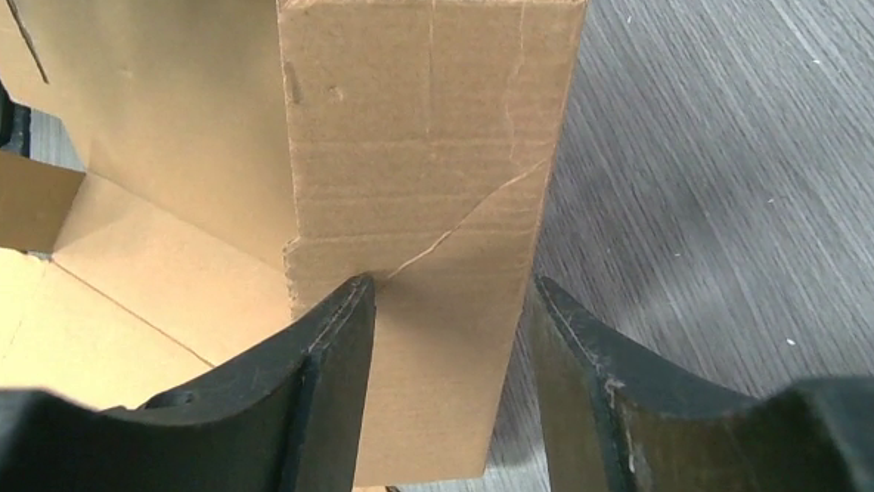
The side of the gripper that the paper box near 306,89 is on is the left.
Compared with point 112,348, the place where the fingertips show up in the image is higher.
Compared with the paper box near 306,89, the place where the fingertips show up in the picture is lower.
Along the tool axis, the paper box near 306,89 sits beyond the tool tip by 1.2 cm.
